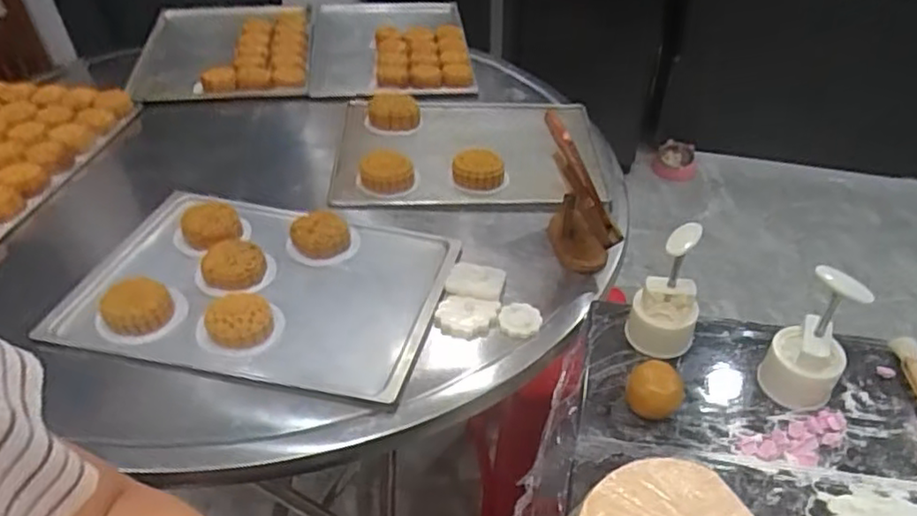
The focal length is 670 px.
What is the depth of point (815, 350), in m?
0.68
